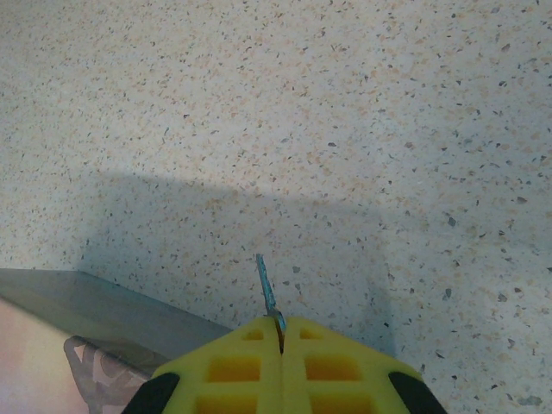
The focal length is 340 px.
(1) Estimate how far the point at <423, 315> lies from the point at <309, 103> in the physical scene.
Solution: I get 12.7 cm.
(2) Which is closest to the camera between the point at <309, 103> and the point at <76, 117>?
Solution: The point at <309, 103> is closer.
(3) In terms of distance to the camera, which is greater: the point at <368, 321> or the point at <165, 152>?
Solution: The point at <165, 152> lies farther out.
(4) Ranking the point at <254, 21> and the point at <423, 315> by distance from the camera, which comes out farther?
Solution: The point at <254, 21>, I'd say.
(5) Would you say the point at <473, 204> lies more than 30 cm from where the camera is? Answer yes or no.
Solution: no
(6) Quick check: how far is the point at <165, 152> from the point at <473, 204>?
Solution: Looks like 19.1 cm.
